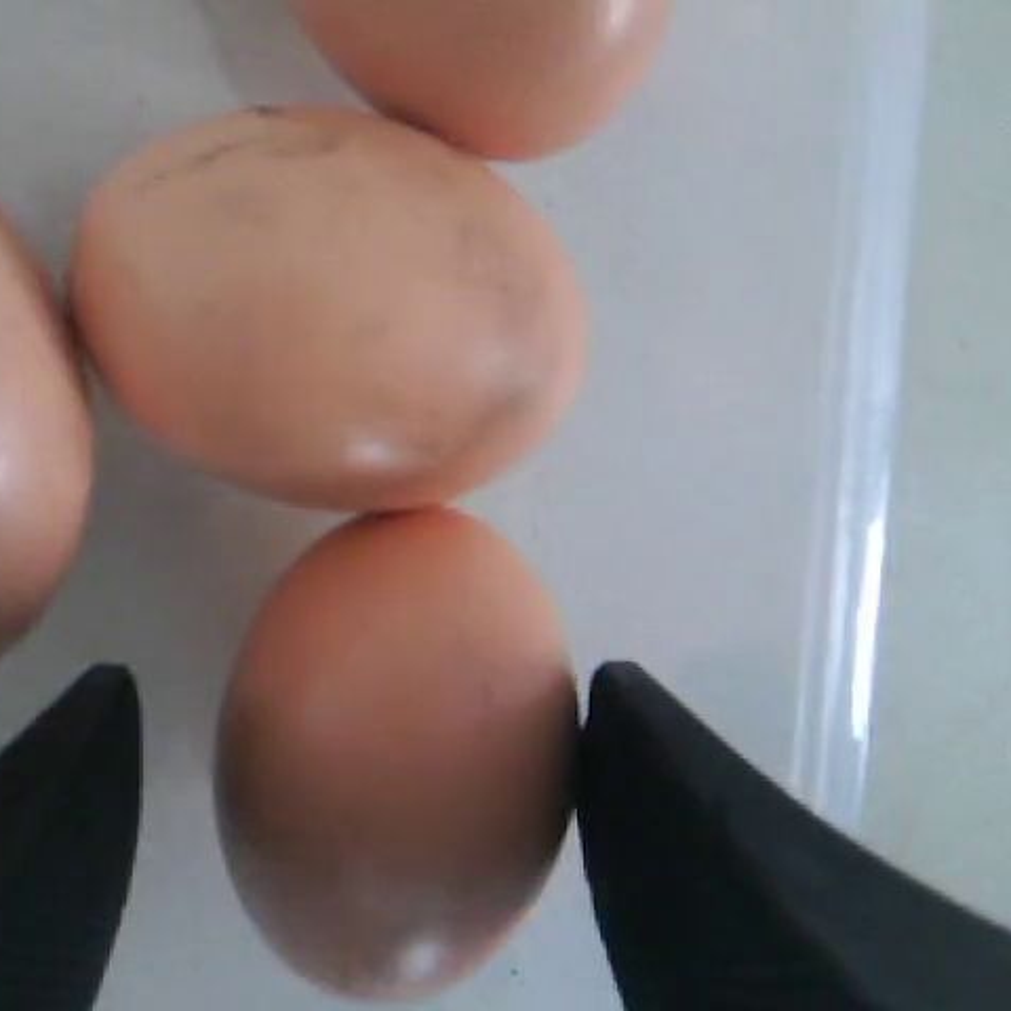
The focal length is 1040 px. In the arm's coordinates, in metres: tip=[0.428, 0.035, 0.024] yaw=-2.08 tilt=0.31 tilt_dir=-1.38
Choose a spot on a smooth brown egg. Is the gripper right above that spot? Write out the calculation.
Smooth brown egg: at (323, 304)
Spot straight below the gripper: (365, 736)
Error right in the picture ≈ -0.009 m
Error up in the picture ≈ 0.050 m
Picture right, in the arm's axes = (cos(yaw), sin(yaw)) = (cos(-2.08), sin(-2.08)) = (-0.487, -0.873)
Picture up, in the arm's axes = (-sin(yaw), cos(yaw)) = (0.873, -0.487)
Move = error right * picture right + error up * picture up = -0.009 * (-0.487, -0.873) + 0.050 * (0.873, -0.487) = (0.048, -0.016) m
Goal = tip + move = (0.428, 0.035) + (0.048, -0.016) = (0.476, 0.019) m
Distance to move = sqrt(0.048^2 + (-0.016)^2) = 0.051 m
Lined up (within 0.02 m)? 0.051 >= 0.02, so no
